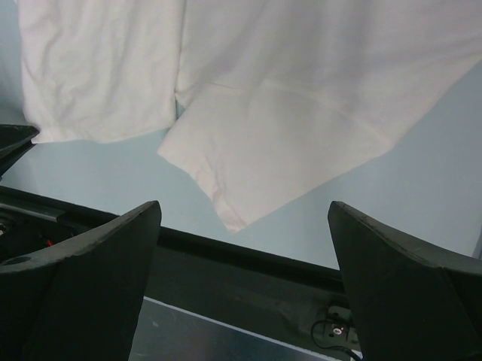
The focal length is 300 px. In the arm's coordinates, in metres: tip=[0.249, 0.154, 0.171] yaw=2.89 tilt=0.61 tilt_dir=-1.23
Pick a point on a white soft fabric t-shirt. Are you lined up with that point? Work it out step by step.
White soft fabric t-shirt: pixel (298, 90)
Spot straight below the gripper: (296, 140)
Error right in the image ≈ -0.001 m
Error up in the image ≈ 0.048 m
Image right, in the arm's axes = (cos(yaw), sin(yaw)) = (cos(2.89), sin(2.89)) = (-0.969, 0.249)
Image up, in the arm's axes = (-sin(yaw), cos(yaw)) = (-0.249, -0.969)
Move = error right · image right + error up · image up = -0.001 · (-0.969, 0.249) + 0.048 · (-0.249, -0.969) = (-0.011, -0.047) m
Goal = tip + move = (0.249, 0.154) + (-0.011, -0.047) = (0.238, 0.107) m
Length of the move = √((-0.011)² + (-0.047)²) = 0.048 m
Lined up (within 0.02 m)? 0.048 ≥ 0.02, so no
